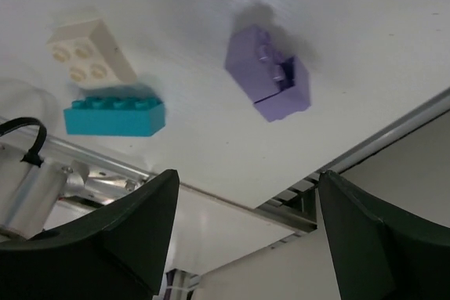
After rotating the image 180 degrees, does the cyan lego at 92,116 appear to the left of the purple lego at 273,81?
no
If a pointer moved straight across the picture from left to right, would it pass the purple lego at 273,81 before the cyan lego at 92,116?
no
